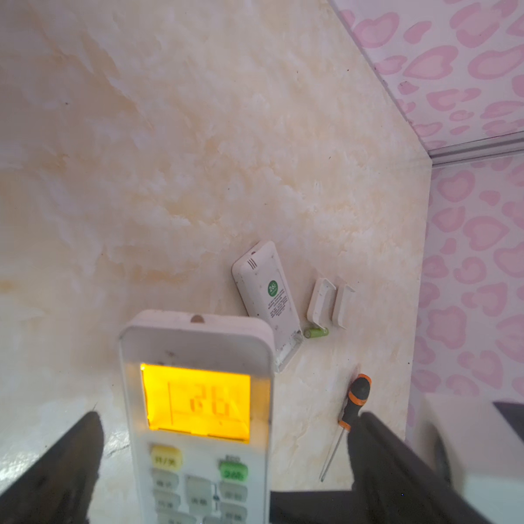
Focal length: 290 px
Of the statements the green battery near (317, 332) is nearer or the white remote control is nearer, regarding closeness to the lens, which one is an error? Answer in JSON.
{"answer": "the green battery is nearer"}

Were the two exactly the same model, which would appear tinier in this gripper's view, the green battery near (317, 332) or the white remote control? Answer in JSON.
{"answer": "the green battery"}

Quick one: tapping the green battery near (317, 332) to move it farther from the white remote control. left or right side, as seen in the image? Answer in JSON.
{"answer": "left"}

Would a robot be mistaken if it reported that the white remote control appears right of the green battery near (317, 332) in the camera image? Answer in JSON.
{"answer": "yes"}

